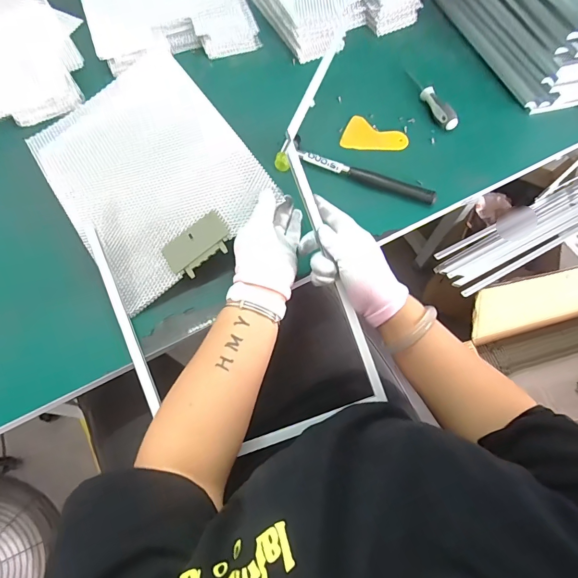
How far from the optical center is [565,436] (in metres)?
0.335

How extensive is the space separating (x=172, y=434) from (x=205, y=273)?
20.3 centimetres

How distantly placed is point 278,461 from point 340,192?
16.64 inches

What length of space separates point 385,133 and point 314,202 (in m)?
0.246

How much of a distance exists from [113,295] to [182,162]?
20.0 cm

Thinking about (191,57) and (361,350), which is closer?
(361,350)

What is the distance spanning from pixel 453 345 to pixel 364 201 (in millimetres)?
266

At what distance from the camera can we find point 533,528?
231 mm

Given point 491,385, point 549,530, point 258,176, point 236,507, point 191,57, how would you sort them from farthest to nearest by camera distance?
point 191,57 → point 258,176 → point 491,385 → point 236,507 → point 549,530

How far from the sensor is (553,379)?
40.48 inches

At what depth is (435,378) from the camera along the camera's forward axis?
17.32 inches

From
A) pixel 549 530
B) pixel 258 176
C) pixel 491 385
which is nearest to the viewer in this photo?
pixel 549 530

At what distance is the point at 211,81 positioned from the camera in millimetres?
656

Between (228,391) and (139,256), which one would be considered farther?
(139,256)

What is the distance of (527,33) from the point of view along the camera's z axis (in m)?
0.598

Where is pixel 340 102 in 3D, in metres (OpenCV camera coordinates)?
(0.088, -0.318, 0.654)

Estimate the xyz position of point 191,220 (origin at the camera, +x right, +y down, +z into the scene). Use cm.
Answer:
(-12.6, -8.8, 49.4)

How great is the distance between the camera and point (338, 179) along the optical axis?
23.29 inches

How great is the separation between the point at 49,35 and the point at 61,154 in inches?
8.88

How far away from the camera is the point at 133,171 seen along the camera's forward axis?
53.1 cm

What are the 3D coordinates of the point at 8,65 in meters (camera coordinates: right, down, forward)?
(-0.439, -0.351, 0.601)

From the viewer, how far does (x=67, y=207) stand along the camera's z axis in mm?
522

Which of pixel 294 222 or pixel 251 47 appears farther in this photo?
pixel 251 47
